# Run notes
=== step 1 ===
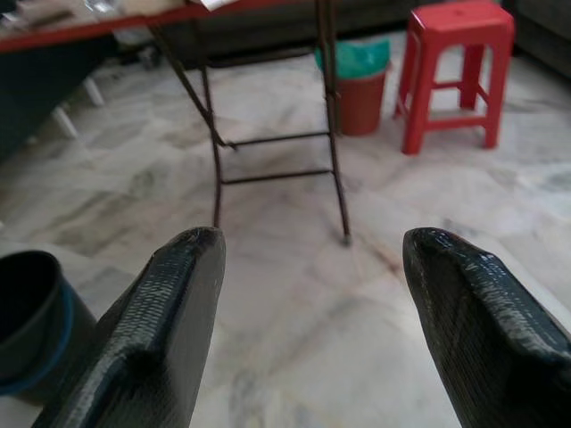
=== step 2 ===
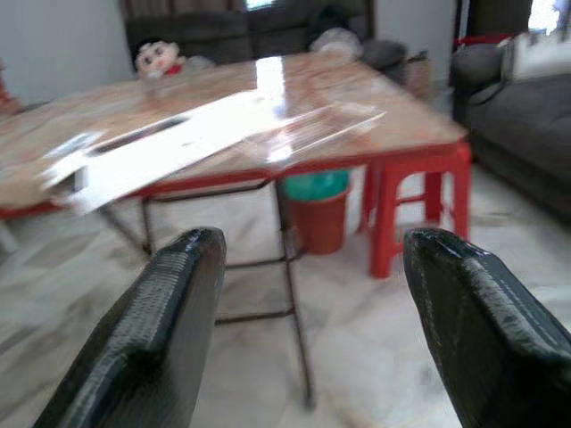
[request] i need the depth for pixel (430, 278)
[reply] Around 8.5 centimeters.
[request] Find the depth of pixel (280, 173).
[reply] Around 37.9 centimeters.
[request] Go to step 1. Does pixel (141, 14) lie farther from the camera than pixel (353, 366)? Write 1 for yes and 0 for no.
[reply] 0
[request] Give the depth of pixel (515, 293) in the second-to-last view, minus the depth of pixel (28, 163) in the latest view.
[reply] -48.5 centimeters.
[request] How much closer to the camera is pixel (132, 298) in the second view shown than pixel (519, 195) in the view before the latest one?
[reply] 107.6 centimeters.
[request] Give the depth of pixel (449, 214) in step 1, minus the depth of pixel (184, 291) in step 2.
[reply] 106.0 centimeters.
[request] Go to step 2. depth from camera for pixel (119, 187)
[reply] Around 37.3 centimeters.
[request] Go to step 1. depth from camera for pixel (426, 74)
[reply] Around 118.1 centimeters.
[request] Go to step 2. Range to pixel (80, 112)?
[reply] Around 83.1 centimeters.
